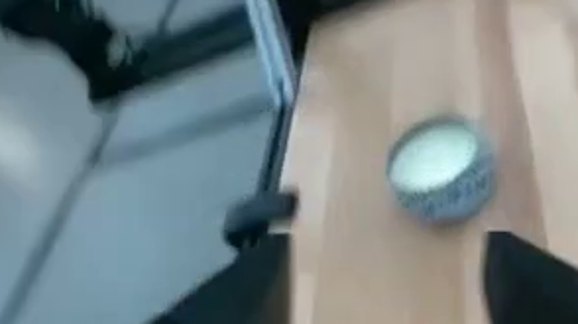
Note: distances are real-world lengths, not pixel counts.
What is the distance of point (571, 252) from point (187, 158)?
1962mm

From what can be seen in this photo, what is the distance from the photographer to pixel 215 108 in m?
2.353

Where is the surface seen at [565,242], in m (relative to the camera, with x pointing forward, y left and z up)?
(0.320, -0.143, -0.042)

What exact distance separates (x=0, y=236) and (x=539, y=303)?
106.93 inches

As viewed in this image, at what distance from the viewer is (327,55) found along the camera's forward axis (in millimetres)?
560

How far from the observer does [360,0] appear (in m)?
0.587

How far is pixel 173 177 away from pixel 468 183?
188.9cm

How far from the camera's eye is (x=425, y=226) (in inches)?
14.81

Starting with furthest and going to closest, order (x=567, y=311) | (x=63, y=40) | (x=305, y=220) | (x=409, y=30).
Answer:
(x=63, y=40), (x=409, y=30), (x=305, y=220), (x=567, y=311)

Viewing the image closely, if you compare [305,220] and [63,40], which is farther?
[63,40]

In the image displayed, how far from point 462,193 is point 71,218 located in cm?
218.9

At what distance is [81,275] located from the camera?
2062 millimetres

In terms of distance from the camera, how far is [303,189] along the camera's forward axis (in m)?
0.457

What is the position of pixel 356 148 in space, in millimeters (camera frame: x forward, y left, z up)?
(456, -49, 10)

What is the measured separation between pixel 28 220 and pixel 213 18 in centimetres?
206.1

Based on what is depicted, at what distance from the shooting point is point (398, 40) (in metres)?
0.520

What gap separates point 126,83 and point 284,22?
0.704 feet

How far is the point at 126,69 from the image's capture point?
0.701m

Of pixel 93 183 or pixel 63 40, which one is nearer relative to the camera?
pixel 63 40

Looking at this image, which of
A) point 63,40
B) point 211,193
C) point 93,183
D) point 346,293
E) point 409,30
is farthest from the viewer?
point 93,183

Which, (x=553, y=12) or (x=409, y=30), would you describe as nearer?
(x=553, y=12)

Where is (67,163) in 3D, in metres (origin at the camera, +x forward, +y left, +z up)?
(2.655, 0.902, -0.006)

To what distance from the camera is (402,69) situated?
49.0 cm
